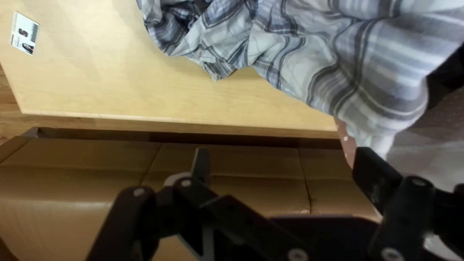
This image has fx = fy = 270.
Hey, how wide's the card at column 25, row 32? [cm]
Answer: Around 5.9cm.
